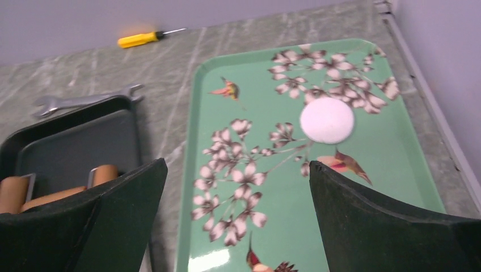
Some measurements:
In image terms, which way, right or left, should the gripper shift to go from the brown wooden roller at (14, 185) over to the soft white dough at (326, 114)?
right
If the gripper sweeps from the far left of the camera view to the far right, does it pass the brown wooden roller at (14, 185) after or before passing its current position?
before
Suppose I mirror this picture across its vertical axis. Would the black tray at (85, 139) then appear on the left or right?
right
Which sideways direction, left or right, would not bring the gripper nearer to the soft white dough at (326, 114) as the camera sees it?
left
